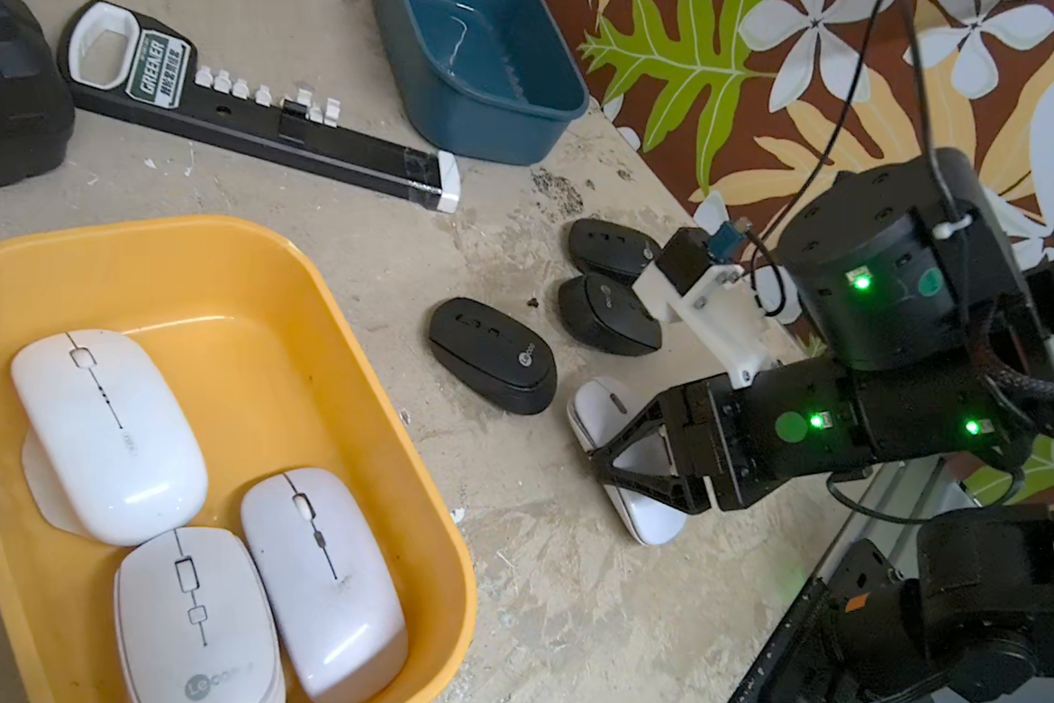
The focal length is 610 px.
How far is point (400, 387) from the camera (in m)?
0.39
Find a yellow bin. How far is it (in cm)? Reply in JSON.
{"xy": [203, 284], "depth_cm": 33.6}
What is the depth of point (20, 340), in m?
0.29
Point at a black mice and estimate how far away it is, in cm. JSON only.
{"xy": [605, 318], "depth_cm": 46.5}
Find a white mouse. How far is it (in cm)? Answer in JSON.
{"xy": [113, 461], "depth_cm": 26.8}
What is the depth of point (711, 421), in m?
0.32
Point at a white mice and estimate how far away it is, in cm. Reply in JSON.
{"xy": [197, 637], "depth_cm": 24.9}
